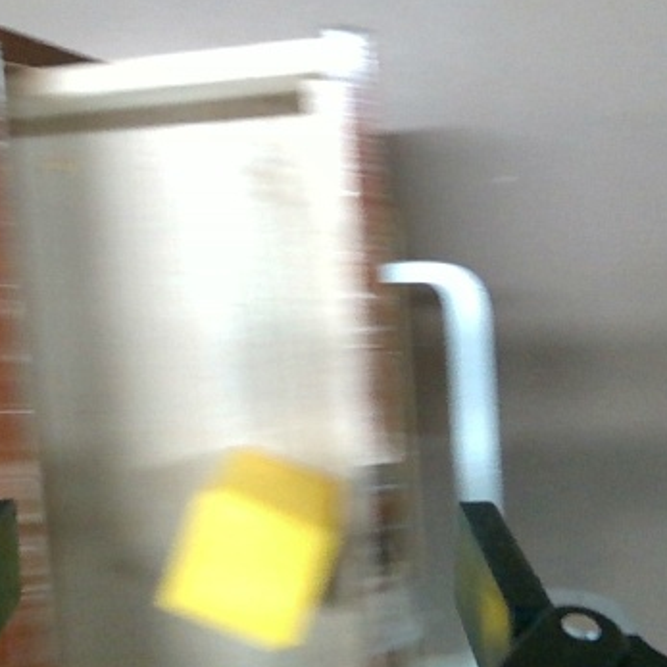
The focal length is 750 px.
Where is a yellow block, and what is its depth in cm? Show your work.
Pixel: (258, 546)
Edges: (225, 631), (289, 462)
Apparent size = √((289 - 225)² + (631 - 462)²) = 181 px
Real size ≈ 6.3 cm
Depth = focal length × real size / apparent size = 750 × 6.3 / 181 = 26.1 cm
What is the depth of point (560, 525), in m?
0.42
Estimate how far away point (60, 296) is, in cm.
28.1
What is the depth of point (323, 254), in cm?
28.0
